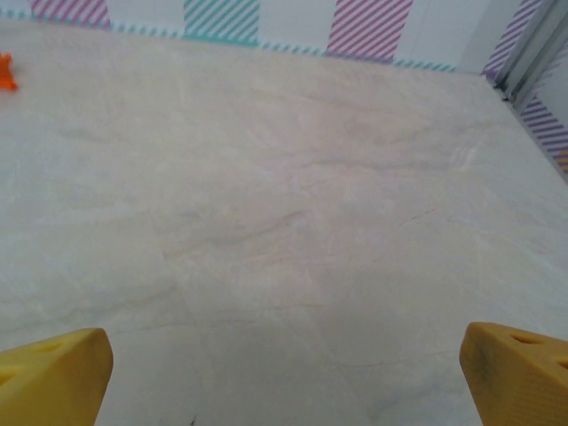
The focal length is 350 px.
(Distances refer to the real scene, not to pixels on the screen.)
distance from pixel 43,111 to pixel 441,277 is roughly 0.322 m
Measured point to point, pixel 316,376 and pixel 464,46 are 0.455 m apart.
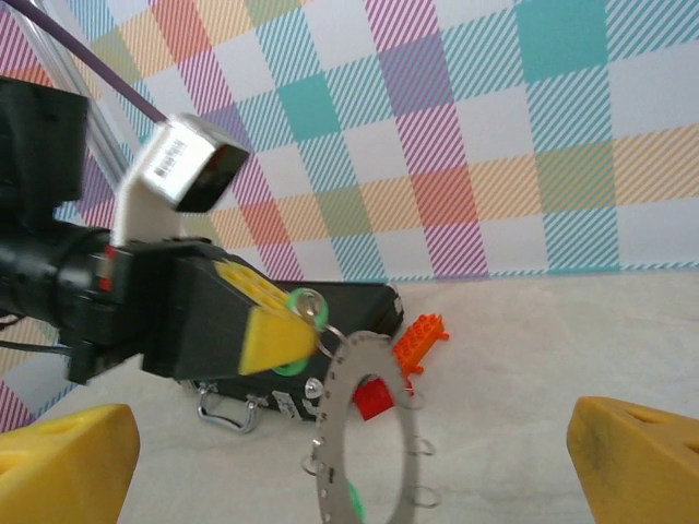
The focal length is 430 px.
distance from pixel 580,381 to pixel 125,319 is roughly 0.417 m
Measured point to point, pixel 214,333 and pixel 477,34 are 0.500 m apart.
